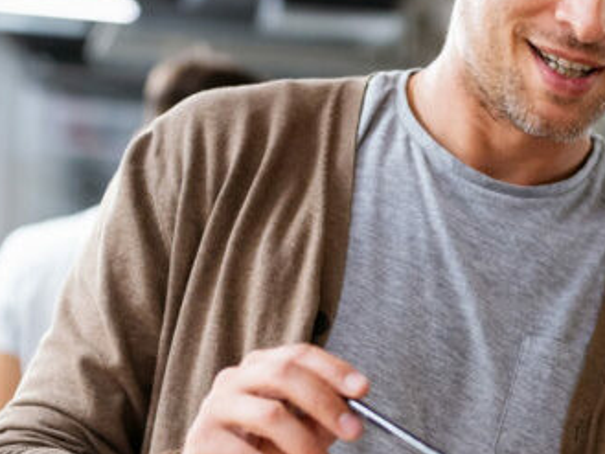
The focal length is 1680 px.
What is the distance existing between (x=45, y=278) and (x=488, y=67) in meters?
1.90

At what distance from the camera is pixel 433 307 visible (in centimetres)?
153

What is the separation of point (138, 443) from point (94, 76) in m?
15.6

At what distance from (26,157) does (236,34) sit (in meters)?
6.74

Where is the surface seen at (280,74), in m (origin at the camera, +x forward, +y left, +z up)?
(15.02, 0.19, 1.36)

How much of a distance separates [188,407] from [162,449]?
0.04 meters

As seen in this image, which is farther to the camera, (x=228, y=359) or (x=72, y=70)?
(x=72, y=70)

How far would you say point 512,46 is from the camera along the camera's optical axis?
4.96 feet

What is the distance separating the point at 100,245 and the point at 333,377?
0.41m

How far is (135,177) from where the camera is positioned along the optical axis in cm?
157

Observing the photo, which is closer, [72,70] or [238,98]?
[238,98]

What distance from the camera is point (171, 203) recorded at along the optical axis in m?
1.56

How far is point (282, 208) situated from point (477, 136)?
20 cm

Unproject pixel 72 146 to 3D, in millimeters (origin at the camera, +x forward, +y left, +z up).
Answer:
(18929, 2521, 899)

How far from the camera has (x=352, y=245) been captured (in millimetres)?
1560

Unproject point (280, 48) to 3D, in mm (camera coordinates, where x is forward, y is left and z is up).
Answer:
(13526, 171, 1431)

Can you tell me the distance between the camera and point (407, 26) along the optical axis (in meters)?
10.4

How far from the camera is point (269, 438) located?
1236 millimetres

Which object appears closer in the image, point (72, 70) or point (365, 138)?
point (365, 138)

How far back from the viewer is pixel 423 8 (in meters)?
10.3

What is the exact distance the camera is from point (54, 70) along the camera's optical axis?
16.7 meters
